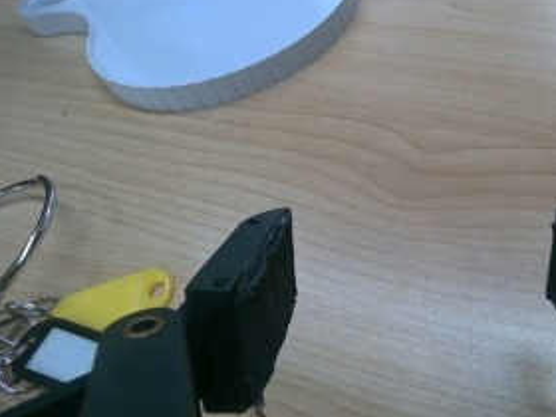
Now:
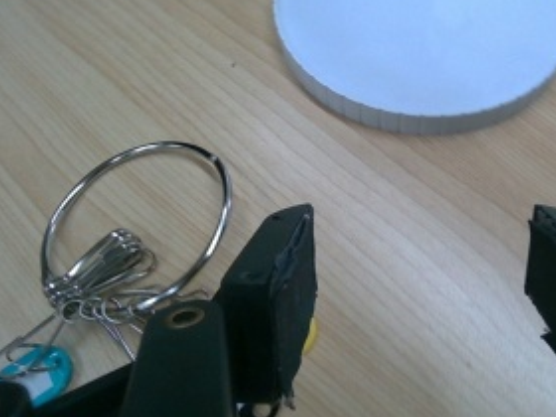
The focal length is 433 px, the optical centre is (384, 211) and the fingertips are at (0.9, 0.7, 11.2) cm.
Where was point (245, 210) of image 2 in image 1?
[89, 216]
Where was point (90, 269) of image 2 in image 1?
out of view
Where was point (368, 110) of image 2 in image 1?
[202, 85]
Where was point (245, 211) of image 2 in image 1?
[89, 217]
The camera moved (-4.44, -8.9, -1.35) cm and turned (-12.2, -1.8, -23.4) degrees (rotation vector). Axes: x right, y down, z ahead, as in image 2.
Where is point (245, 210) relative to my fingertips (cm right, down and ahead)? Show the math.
In image 1: (89, 216)
Lens distortion: small
Without the rotation = (89, 216) rotated by (12.2, 1.8, 23.4) degrees = (136, 6)
Parallax in y = 6 − 210 = -204 px
Pixels from centre = 6 − 211 = -205 px
Depth = (focal length × move down − pixels from centre × move ahead) / parallax = (433 × (-8.9) − (-205) × (-1.35)) / (-204) = (-3853.7 − 276.75) / (-204) = -4130.45 / (-204) = 20.2 cm
Right of the camera = (x − centre x) × depth / focal length = (245 − 384) × 20.2 / 433 = -6.5 cm
Down from the camera = (y − centre y) × depth / focal length = (210 − 211) × 20.2 / 433 = 0.0 cm
From the fingertips = (right, down, depth) − fingertips = (-6.5, 0.0, 20.2) − (0.9, 0.7, 11.2) = (-7.4, -0.7, 9.0) cm
Between the fingers? no
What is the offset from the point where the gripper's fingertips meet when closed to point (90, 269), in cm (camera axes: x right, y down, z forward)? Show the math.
In image 1: out of view, so can't triangulate
Depth by eye ≈ 17.6 cm
Right of the camera ≈ -12.1 cm
Down from the camera ≈ 2.3 cm
From the fingertips = (right, down, depth) − fingertips = (-12.1, 2.3, 17.6) − (0.9, 0.7, 11.2) = (-13.0, 1.6, 6.4) cm
Between the fingers? no
